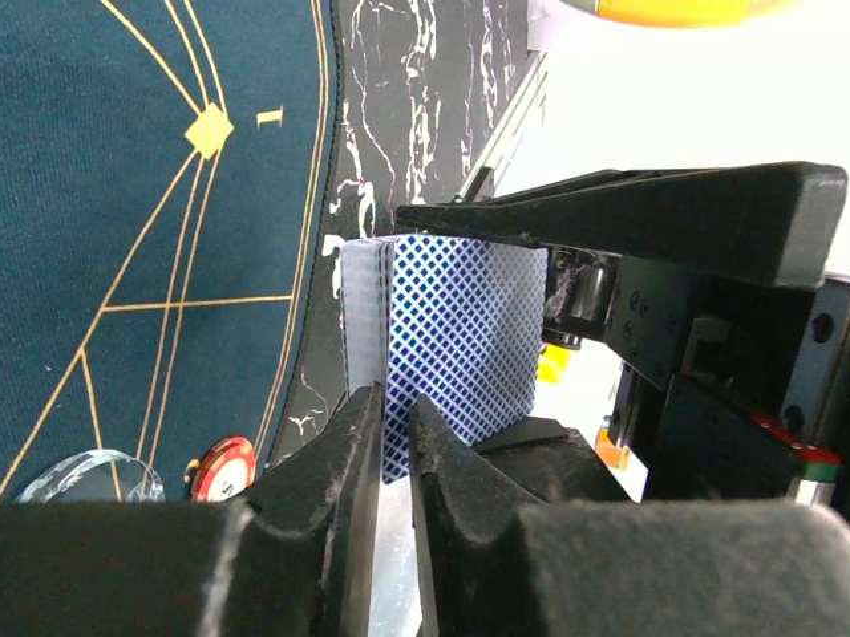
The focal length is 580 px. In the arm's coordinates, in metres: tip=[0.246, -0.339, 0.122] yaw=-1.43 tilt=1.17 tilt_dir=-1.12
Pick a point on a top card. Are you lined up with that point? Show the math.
Top card: at (465, 320)
Spot straight below the gripper: (390, 392)
Error right in the image ≈ 0.028 m
Error up in the image ≈ 0.008 m
Image right, in the arm's axes = (cos(yaw), sin(yaw)) = (cos(-1.43), sin(-1.43)) = (0.140, -0.990)
Image up, in the arm's axes = (-sin(yaw), cos(yaw)) = (0.990, 0.140)
Move = error right × image right + error up × image up = 0.028 × (0.140, -0.990) + 0.008 × (0.990, 0.140) = (0.012, -0.027) m
New position = tip + move = (0.246, -0.339) + (0.012, -0.027) = (0.258, -0.366) m
Length of the move = √(0.012² + (-0.027)²) = 0.030 m
Lined up (within 0.02 m)? 0.030 ≥ 0.02, so no
